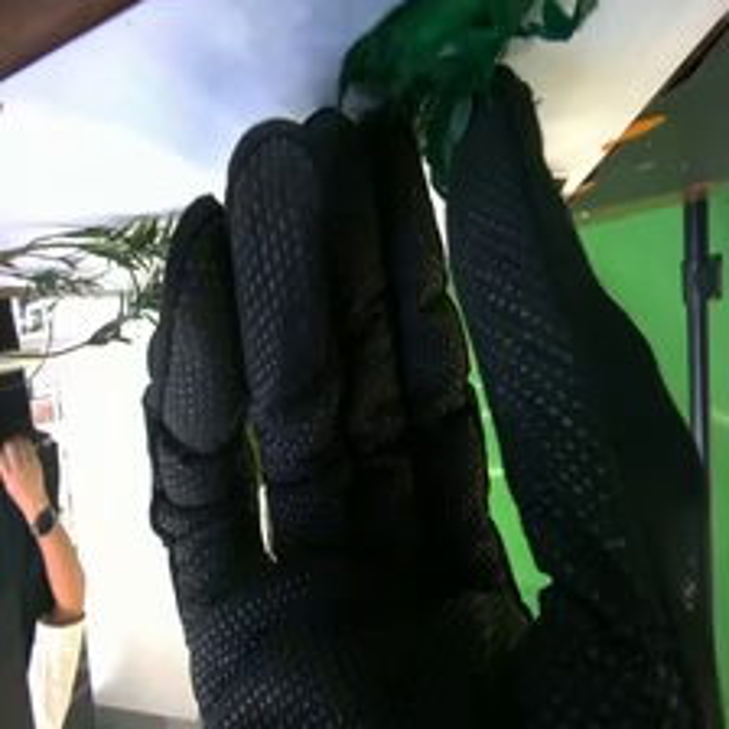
point (167, 652) depth value: 289 cm.
point (138, 528)–point (167, 652) distance: 60 cm.
point (138, 369) → point (96, 470) length: 70 cm.
range to point (96, 470): 300 cm.
spatial distance point (135, 655) to point (183, 678): 50 cm.
point (135, 655) observed depth: 299 cm.
